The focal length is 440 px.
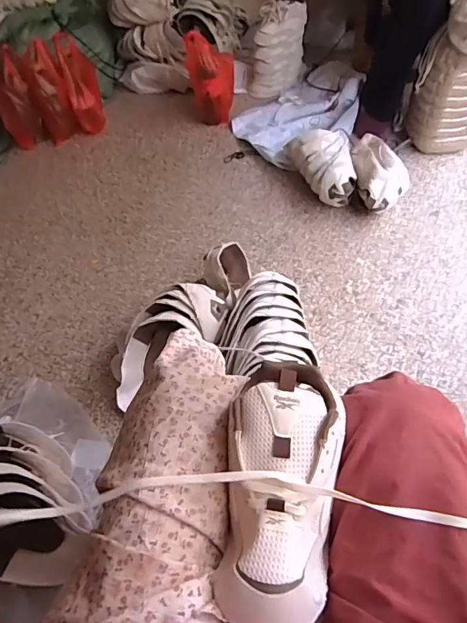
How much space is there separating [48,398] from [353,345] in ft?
2.177

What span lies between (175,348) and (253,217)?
78.4 centimetres

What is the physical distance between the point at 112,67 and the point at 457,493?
72.85 inches

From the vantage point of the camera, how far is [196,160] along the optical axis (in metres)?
1.427

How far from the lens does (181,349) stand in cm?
53.5

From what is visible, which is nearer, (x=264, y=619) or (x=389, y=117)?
(x=264, y=619)

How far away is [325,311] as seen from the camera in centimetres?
102.2

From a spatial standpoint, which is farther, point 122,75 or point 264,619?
point 122,75

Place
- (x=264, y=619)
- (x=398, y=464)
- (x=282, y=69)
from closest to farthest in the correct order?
1. (x=264, y=619)
2. (x=398, y=464)
3. (x=282, y=69)

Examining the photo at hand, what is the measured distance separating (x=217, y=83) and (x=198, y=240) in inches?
23.43

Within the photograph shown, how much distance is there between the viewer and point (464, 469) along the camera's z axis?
42.5 centimetres

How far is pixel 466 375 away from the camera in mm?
894

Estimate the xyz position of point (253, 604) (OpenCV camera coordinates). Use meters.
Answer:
(0.015, 0.230, 0.347)

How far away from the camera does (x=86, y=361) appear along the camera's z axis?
100.8 cm

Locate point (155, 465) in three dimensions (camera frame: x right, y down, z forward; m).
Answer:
(-0.073, 0.144, 0.415)

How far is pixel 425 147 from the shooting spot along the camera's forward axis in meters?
1.324

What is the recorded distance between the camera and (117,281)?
1142 mm

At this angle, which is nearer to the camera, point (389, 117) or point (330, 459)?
point (330, 459)

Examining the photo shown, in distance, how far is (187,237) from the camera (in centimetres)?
120.5

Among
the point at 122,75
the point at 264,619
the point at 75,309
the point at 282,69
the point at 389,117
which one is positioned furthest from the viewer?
the point at 122,75

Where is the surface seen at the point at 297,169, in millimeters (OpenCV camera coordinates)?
(189, -420, 1310)

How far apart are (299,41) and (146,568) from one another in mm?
1701

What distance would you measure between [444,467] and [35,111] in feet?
5.267
